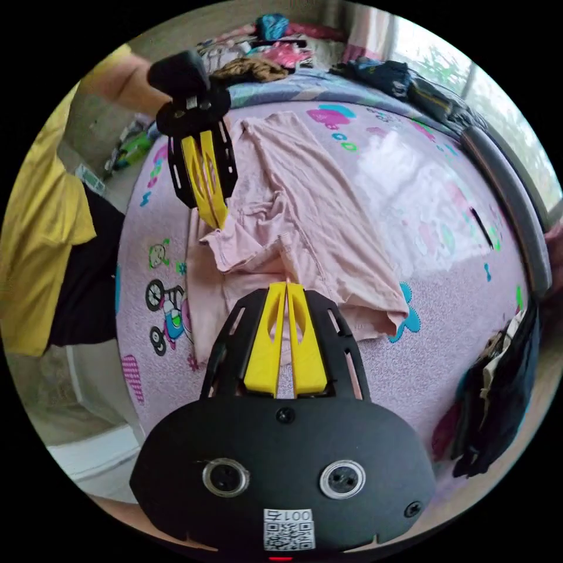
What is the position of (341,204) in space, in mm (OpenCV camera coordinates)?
(100, -142, 255)

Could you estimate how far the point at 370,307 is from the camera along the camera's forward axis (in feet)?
0.68

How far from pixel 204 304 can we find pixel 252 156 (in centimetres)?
31.6

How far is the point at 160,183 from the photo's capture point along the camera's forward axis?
30.1 cm

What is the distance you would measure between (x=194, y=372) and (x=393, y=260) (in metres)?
0.37

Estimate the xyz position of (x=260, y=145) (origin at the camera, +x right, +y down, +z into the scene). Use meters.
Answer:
(-0.049, -0.315, 0.284)

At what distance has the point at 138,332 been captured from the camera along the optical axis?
9.09 inches

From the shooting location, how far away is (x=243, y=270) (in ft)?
0.77

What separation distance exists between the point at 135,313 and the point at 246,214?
27.9 centimetres

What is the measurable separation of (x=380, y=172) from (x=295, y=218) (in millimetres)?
250

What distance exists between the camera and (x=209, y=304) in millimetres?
235

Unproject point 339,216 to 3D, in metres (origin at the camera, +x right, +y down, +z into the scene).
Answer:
(0.094, -0.119, 0.251)

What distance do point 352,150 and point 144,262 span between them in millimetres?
526

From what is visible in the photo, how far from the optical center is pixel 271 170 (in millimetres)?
272

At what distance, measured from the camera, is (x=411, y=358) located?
203 millimetres

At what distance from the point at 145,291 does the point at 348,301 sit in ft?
1.14

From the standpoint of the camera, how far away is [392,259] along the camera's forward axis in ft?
0.78

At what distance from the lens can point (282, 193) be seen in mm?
263
